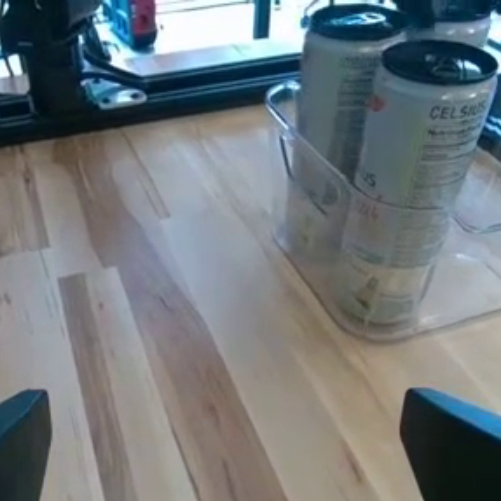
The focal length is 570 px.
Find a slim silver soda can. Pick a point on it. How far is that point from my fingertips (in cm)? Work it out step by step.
Where the fingertips would meet: pixel (235, 412), depth ≈ 10.9 cm
Slim silver soda can: pixel (435, 79), depth ≈ 26.1 cm
Forward = object depth - fingertip depth = 26.1 - 10.9 = 15.2 cm
Right of the fingertips ≈ 10.7 cm
Down from the fingertips ≈ -12.8 cm
Distance = √(forward² + right² + down²) = √(15.2² + 10.7² + (-12.8)²) = 22.6 cm
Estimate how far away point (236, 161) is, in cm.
52.8
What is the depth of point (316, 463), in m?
0.30
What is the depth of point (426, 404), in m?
0.10
